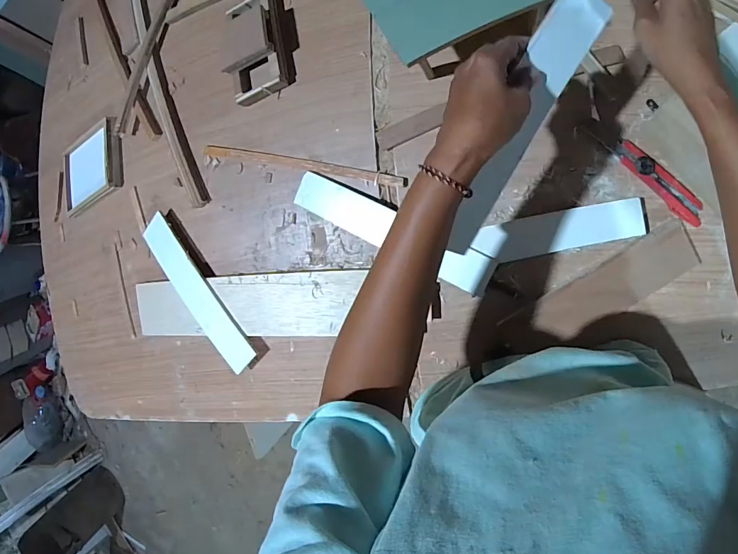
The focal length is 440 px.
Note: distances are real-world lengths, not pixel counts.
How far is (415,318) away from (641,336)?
320mm

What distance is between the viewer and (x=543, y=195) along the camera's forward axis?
0.470m

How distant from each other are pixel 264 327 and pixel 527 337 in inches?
13.34

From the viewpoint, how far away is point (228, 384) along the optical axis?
632 millimetres

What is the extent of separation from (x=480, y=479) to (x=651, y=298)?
372 millimetres

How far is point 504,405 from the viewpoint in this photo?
0.268 m

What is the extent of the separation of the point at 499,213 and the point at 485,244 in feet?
0.131

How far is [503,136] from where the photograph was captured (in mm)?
280

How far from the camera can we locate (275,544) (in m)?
0.207

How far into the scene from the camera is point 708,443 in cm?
18.2

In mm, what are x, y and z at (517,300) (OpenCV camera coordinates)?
(171, 27, 484)

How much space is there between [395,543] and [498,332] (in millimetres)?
340

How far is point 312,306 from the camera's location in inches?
21.62

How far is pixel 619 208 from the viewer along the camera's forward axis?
426mm

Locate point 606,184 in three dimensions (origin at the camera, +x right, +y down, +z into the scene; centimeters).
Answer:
(26.4, -11.5, 44.3)

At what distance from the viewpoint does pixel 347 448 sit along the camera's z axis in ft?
0.863

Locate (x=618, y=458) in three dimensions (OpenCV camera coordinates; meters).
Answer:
(0.138, 0.103, 0.203)
